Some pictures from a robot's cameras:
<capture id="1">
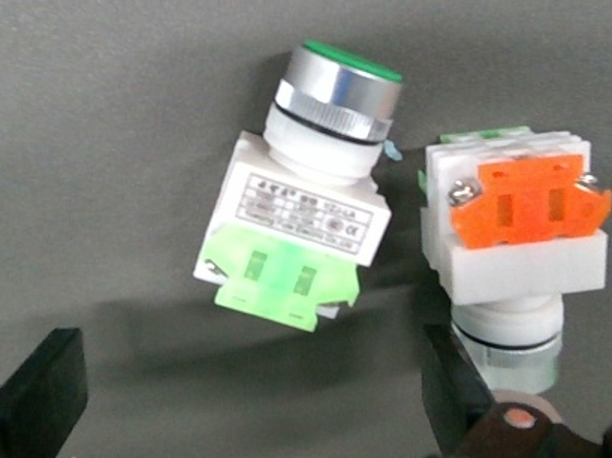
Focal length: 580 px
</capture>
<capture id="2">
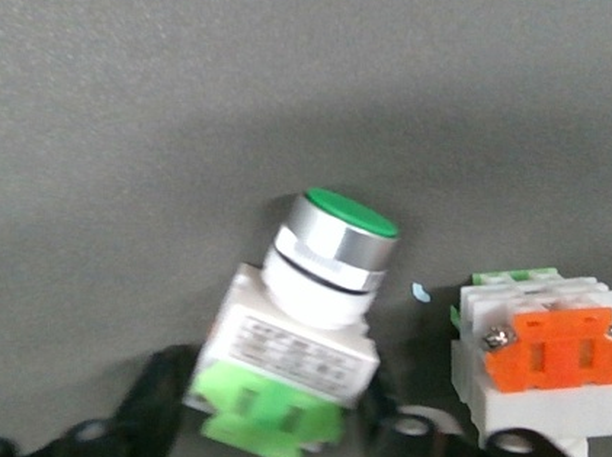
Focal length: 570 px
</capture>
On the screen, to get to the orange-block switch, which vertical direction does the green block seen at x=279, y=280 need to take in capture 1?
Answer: up
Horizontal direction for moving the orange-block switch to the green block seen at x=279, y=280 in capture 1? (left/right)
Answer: left
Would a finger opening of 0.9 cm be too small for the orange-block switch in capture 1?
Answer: Yes
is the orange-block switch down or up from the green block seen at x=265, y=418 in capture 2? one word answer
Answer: up
